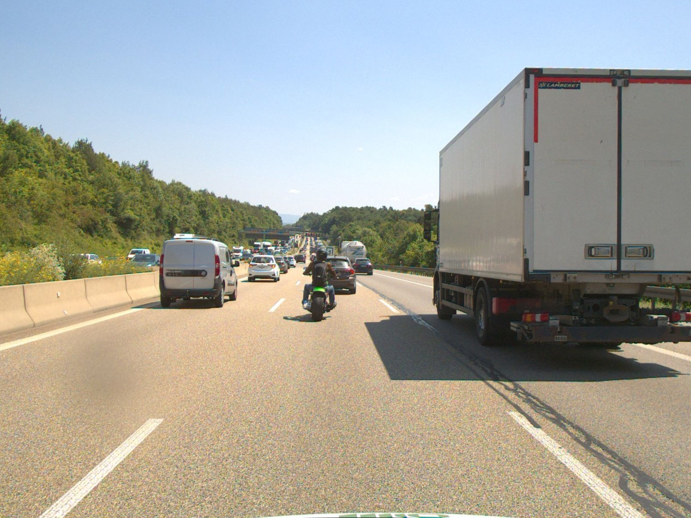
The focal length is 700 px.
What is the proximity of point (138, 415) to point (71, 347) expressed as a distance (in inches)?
214

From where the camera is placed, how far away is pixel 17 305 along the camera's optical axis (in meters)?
13.8

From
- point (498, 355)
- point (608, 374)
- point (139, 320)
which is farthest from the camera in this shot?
point (139, 320)

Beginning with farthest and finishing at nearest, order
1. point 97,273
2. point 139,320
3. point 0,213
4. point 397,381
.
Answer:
point 0,213 > point 97,273 > point 139,320 > point 397,381

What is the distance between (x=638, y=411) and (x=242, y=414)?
155 inches

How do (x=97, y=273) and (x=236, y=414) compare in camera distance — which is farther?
(x=97, y=273)

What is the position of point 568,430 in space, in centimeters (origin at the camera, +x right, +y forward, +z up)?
(198, 617, -146)

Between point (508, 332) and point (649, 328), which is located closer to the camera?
point (649, 328)

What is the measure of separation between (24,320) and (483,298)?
8859 millimetres

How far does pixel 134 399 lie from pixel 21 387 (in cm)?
163

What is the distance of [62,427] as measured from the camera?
6.18m

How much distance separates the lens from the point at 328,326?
586 inches

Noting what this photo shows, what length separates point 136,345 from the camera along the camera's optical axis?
38.3ft

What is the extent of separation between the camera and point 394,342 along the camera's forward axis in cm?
1222

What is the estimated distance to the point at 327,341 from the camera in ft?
40.4

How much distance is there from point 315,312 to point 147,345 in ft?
15.5

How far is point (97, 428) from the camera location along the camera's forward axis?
6.11 metres

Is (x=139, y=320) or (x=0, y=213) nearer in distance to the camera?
(x=139, y=320)

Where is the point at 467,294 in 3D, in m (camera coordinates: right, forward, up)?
(2.68, 15.29, -0.74)

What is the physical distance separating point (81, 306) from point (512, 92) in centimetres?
1205

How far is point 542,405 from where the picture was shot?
7.18 metres

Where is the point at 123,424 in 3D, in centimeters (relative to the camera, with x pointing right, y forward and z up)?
(-200, 632, -142)

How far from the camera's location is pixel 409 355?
35.3 feet
